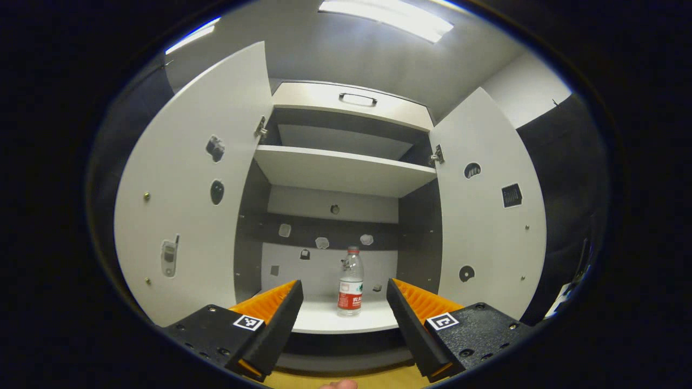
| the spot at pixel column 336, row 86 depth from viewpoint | 17.3in. |
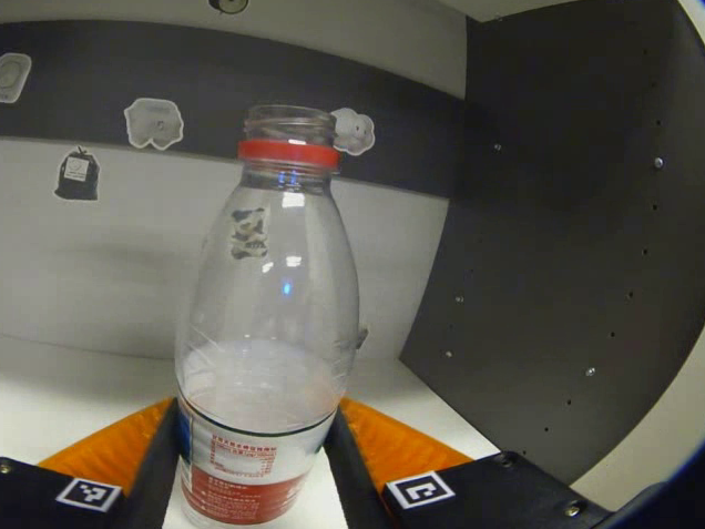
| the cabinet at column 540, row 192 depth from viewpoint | 9.9in. |
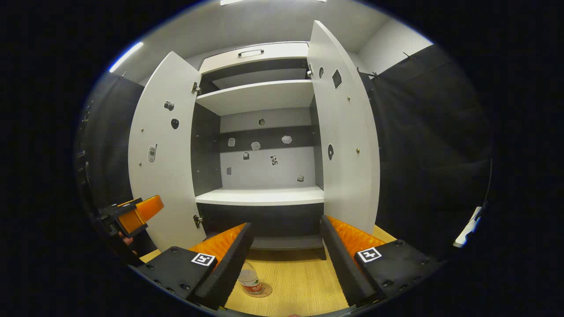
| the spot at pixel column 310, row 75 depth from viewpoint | 16.9in. |
